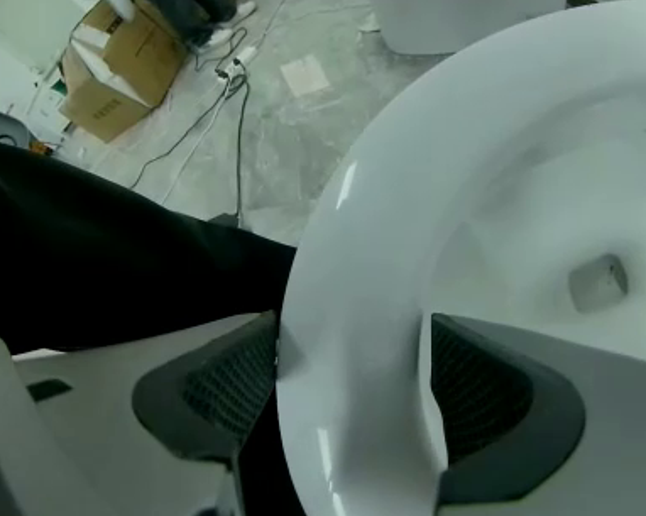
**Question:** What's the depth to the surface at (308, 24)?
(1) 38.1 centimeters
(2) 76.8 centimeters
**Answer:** 2

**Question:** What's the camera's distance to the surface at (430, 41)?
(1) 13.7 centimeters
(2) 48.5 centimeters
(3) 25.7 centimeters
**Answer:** 2

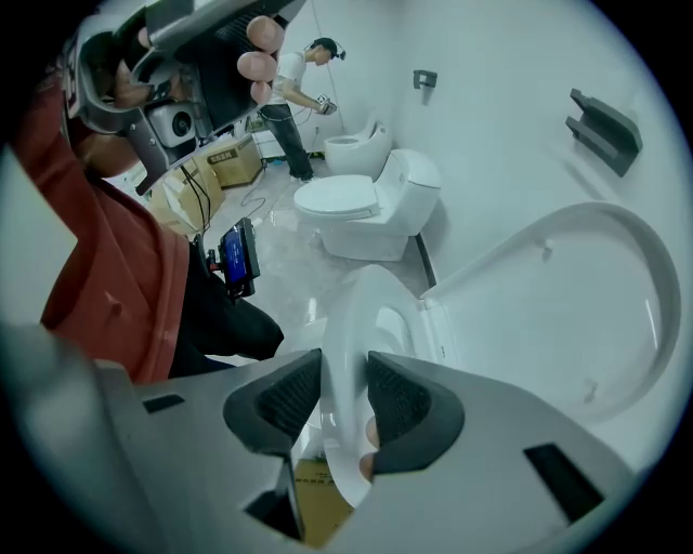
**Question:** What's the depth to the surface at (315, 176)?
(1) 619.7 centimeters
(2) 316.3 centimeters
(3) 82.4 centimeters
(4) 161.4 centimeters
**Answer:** 4

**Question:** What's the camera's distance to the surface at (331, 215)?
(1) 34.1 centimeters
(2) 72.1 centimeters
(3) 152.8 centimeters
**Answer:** 2

